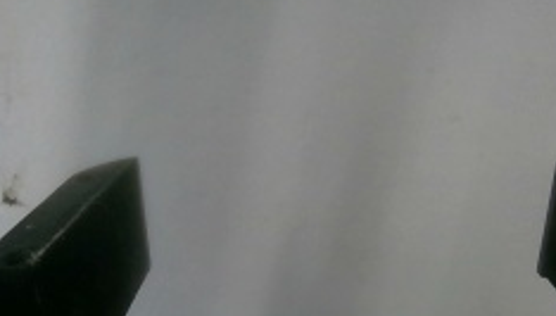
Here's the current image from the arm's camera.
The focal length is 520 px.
**At what distance from the camera does the surface at (x=552, y=43) appear?**
7.2 in.

**Tell me the distance from the viewpoint to the surface at (x=462, y=295).**
7.8 in.

**Which is nearer to the camera, would you say: the surface at (x=27, y=13) or the surface at (x=72, y=215)?**
The surface at (x=72, y=215).

**I'm checking: the surface at (x=476, y=210) further than 4 in from the camera? Yes or no?**
Yes.

**How far into the scene is the surface at (x=267, y=22), counting from the camera?**
7.5 in.

**Please give distance of the surface at (x=27, y=13) from the surface at (x=457, y=53).**
6.4 in.

**If I drew a straight line from the surface at (x=462, y=295) to the surface at (x=552, y=43), how long would it be?**
3.9 in.

